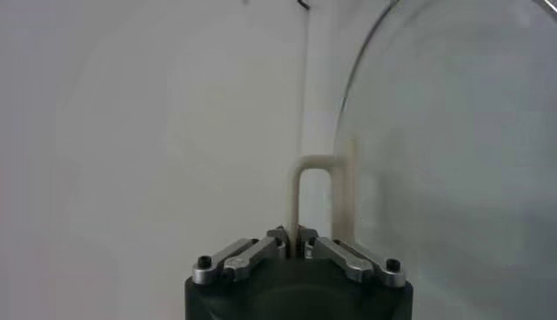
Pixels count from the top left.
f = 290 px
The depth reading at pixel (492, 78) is 15.0cm.
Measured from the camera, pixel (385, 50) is 25.5cm away.
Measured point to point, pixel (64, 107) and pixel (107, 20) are 18.1cm apart.
